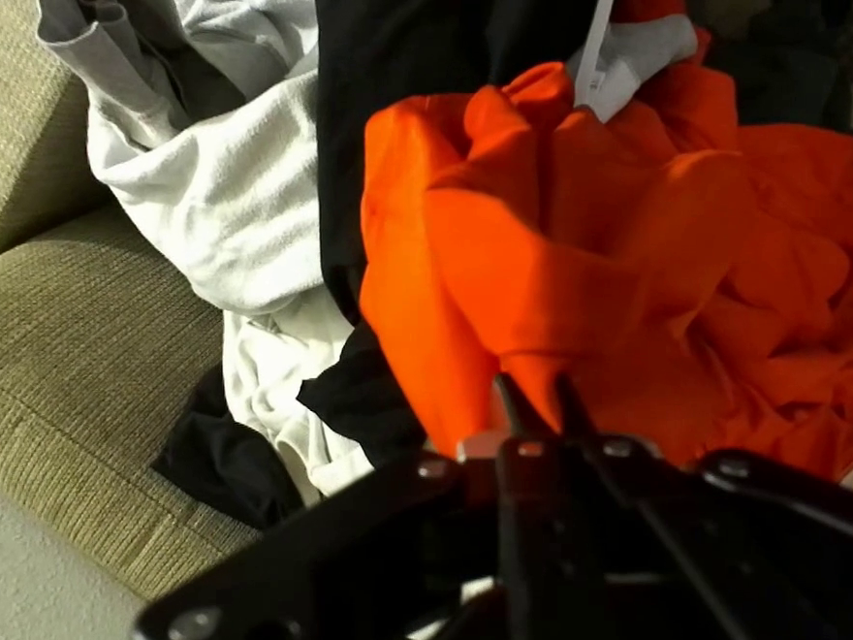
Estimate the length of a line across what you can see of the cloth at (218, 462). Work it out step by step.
Actual size ≈ 7.8 cm
Endpoints: (179, 488), (261, 436)
Size in the image = √((261 - 179)² + (488 - 436)²) = 97 px
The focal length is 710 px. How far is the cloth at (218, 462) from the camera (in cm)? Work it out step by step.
Distance = focal length × actual size / size in the image = 710 × 7.8 / 97 = 57.1 cm
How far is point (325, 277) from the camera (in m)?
0.466
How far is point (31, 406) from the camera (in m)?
0.560
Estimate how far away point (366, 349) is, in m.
0.462
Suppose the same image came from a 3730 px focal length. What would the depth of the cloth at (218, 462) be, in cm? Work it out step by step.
Distance = focal length × actual size / size in the image = 3730 × 7.8 / 97 = 299.9 cm
